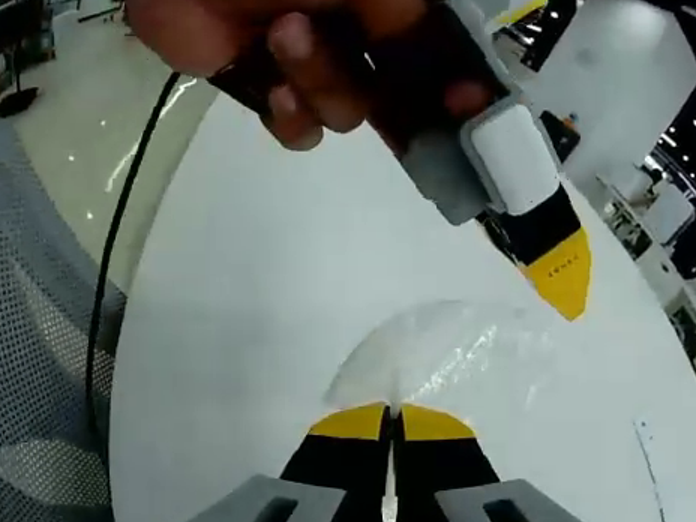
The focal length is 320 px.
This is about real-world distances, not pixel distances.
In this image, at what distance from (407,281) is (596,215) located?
3.201 feet

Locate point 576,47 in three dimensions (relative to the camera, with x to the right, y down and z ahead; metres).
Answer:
(1.652, -1.617, 1.485)

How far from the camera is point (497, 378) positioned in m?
0.266

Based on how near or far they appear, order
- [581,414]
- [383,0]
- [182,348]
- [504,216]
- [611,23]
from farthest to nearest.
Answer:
[611,23], [581,414], [182,348], [504,216], [383,0]

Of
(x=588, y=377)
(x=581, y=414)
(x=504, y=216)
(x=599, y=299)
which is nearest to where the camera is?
(x=504, y=216)

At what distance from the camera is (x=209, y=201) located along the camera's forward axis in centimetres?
29.3

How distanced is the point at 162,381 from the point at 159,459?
0.053m

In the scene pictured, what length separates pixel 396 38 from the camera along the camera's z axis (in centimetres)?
7.5

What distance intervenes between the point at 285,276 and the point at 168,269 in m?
0.102

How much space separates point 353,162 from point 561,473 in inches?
18.41

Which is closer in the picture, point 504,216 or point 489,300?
point 504,216

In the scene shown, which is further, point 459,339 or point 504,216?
point 459,339

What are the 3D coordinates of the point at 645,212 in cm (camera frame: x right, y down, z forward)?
(190.2, -30.3, 134.5)

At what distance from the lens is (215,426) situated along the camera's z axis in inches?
6.65

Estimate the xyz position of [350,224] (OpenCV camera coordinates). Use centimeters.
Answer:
(0.2, -4.0, 34.6)

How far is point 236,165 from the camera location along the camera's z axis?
34.5 cm

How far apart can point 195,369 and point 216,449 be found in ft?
0.182

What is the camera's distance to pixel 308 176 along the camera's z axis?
0.380 m

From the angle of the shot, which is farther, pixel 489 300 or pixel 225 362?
pixel 489 300

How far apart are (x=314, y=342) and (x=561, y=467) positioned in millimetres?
272

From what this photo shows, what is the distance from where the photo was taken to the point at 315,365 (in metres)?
0.224

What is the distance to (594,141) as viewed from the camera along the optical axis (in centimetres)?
158.4

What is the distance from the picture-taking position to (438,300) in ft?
1.024
